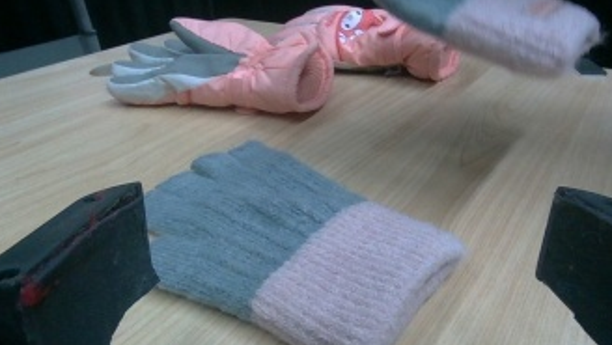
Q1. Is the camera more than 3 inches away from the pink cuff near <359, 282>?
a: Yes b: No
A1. a

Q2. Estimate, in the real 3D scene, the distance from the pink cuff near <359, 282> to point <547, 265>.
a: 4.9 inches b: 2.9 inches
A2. b

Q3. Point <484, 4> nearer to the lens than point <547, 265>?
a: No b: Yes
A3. a

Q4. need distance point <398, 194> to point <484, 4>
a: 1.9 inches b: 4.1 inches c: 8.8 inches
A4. b

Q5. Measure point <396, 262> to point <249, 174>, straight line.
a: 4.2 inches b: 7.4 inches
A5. a

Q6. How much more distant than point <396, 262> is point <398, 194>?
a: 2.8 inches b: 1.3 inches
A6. a

